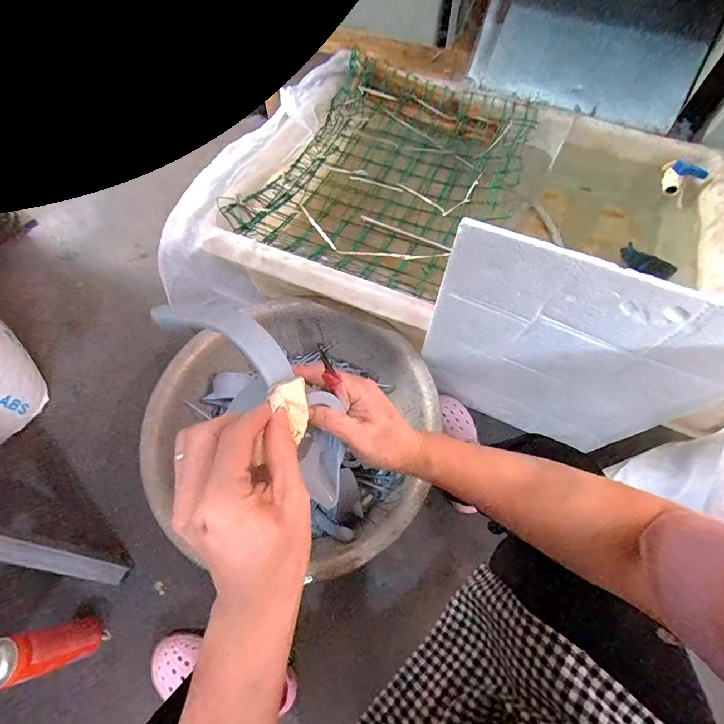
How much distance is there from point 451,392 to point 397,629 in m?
0.491

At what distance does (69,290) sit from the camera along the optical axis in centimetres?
109.1

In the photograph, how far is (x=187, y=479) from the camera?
0.212 m

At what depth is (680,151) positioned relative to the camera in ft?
3.090

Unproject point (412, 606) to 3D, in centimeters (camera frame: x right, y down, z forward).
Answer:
(10.0, 48.3, 76.0)

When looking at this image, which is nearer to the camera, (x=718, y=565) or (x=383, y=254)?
(x=718, y=565)

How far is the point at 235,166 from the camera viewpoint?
896 mm

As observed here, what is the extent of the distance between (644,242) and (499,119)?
1.689 ft

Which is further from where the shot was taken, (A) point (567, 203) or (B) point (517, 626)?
(A) point (567, 203)

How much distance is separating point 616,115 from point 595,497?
1.132 meters

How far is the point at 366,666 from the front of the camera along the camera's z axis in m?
0.714

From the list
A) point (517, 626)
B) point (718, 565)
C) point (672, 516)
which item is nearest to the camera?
point (718, 565)

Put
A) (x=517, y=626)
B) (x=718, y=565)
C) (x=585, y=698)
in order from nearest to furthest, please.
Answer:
1. (x=718, y=565)
2. (x=585, y=698)
3. (x=517, y=626)

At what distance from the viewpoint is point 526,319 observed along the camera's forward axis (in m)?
0.564

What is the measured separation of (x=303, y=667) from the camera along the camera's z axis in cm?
69.9

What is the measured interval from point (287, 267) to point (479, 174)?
59.3 centimetres

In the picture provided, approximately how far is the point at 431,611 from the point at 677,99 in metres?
1.398

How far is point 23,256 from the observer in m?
1.105

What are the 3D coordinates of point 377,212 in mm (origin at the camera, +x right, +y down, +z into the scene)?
(39, -378, 970)

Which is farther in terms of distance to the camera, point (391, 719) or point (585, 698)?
point (391, 719)

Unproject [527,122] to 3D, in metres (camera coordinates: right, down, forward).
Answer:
(0.449, -0.652, 1.044)

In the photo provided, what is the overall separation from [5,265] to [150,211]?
0.414m

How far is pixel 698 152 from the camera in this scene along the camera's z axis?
36.39 inches
